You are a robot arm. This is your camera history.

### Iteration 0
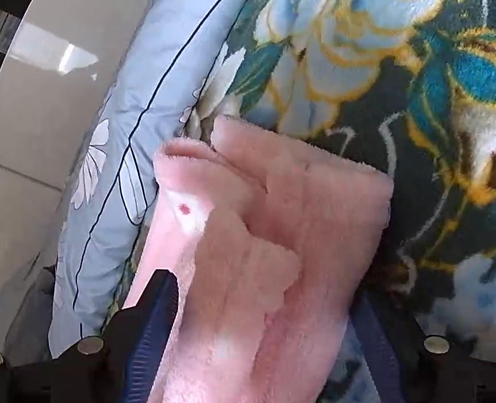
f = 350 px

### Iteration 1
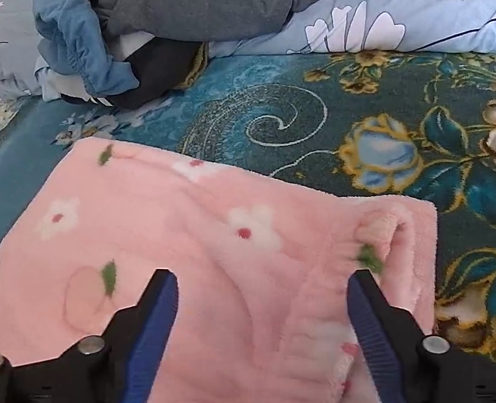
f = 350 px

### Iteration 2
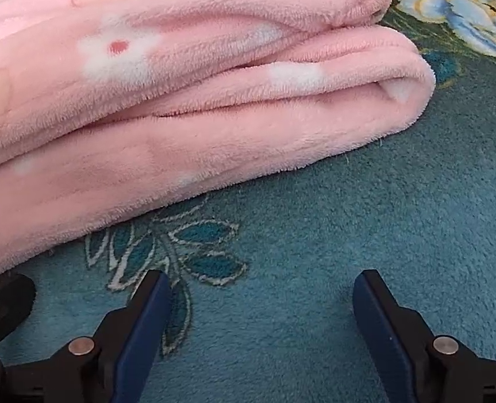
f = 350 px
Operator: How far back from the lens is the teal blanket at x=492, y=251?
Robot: About 11.1 centimetres.
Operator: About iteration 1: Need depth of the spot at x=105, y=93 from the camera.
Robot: Roughly 41.5 centimetres.
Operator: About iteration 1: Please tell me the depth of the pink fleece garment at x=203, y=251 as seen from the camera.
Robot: Approximately 16.8 centimetres.
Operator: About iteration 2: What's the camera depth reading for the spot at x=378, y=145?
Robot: Close to 15.3 centimetres.
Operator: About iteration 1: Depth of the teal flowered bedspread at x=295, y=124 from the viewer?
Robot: About 32.2 centimetres.
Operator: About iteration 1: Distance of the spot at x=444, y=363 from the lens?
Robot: Maybe 6.5 centimetres.
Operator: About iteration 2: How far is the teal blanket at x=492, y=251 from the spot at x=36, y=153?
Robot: roughly 18.2 centimetres
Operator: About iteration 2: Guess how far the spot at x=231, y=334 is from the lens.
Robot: Roughly 10.8 centimetres from the viewpoint.
